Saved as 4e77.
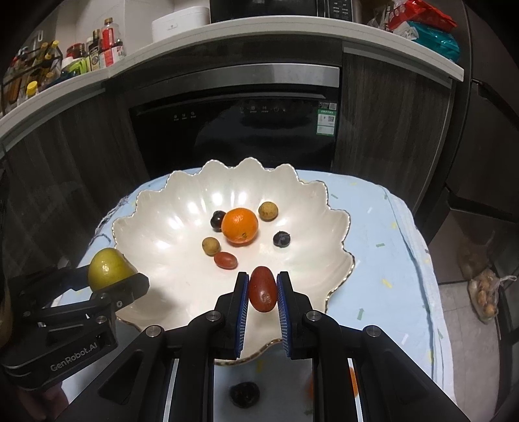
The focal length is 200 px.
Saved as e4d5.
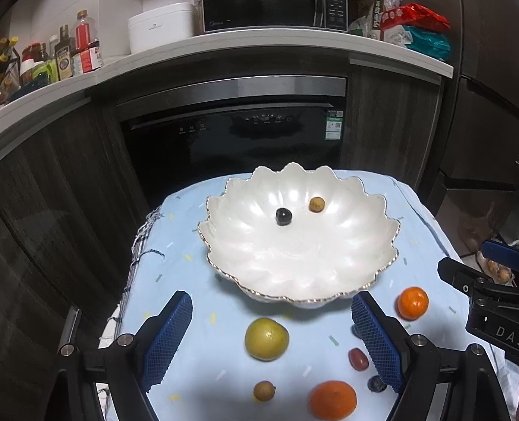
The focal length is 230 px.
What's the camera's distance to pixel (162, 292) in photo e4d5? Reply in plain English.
Close to 29.2cm.
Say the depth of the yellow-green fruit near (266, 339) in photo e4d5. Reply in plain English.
Depth: 20.0cm.
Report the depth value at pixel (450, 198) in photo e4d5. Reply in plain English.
It's 56.7cm away.
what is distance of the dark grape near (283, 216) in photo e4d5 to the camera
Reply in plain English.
I'd estimate 37.3cm.
